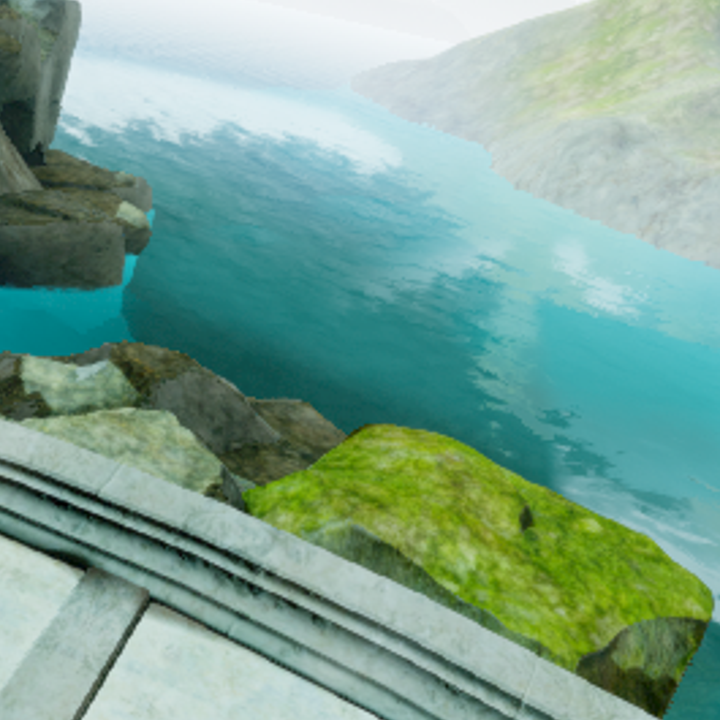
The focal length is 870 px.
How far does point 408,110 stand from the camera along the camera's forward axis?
6397 cm

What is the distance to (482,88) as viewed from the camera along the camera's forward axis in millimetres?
64298

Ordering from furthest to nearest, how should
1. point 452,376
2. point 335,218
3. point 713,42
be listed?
point 713,42 → point 335,218 → point 452,376

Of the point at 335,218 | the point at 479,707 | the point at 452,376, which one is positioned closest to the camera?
the point at 479,707

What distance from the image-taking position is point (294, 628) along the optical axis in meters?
2.96

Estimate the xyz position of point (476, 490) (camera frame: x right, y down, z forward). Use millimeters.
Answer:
(995, 1193, 8723)

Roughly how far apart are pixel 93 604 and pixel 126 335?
786 inches

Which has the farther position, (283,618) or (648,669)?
(648,669)

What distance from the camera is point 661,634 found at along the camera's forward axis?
26.2 ft

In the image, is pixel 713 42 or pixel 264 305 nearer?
pixel 264 305

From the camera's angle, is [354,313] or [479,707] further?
[354,313]

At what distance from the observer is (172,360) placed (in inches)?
448

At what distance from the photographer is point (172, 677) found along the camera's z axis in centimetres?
268

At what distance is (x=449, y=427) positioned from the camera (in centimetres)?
3313

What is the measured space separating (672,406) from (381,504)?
28223 millimetres

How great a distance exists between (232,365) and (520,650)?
28.5 m

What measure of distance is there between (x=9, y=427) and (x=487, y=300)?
1437 inches

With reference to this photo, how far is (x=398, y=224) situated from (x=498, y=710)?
152 feet

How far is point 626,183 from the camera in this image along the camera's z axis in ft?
140

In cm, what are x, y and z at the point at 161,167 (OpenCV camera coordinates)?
(-1421, -1383, 5996)

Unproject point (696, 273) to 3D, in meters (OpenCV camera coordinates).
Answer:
(12.85, -3.64, 38.52)

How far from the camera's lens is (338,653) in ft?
9.63

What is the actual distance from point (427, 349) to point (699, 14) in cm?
3707
